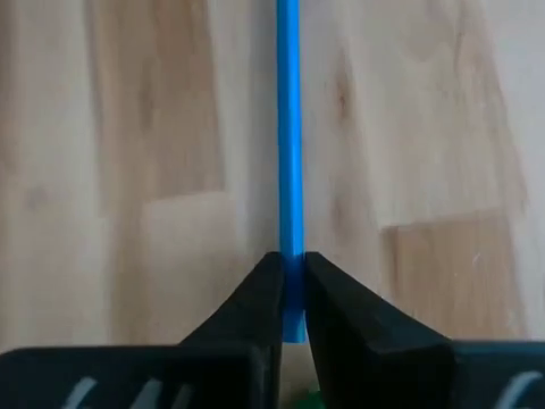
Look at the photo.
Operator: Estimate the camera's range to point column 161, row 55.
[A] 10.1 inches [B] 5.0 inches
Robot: [B] 5.0 inches
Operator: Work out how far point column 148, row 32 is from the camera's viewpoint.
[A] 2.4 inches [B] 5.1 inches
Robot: [B] 5.1 inches
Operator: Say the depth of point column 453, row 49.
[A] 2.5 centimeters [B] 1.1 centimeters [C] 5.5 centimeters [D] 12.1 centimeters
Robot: [D] 12.1 centimeters
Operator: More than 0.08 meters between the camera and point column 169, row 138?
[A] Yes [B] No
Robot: [A] Yes
